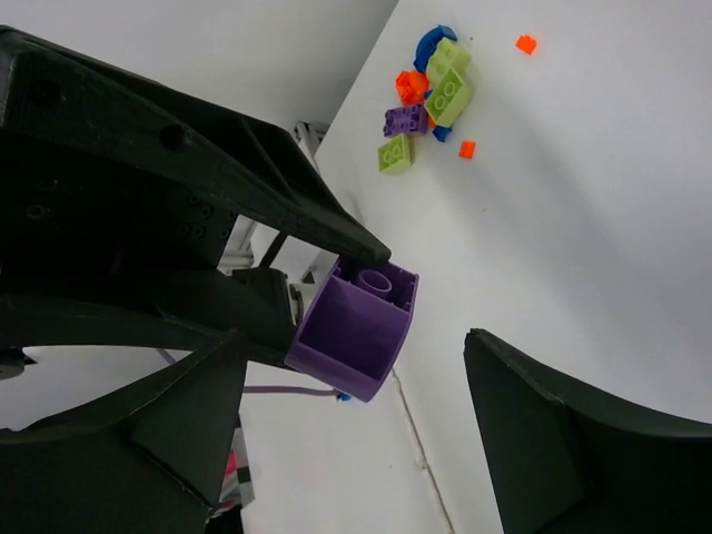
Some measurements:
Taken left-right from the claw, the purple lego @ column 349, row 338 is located 2 mm to the left.
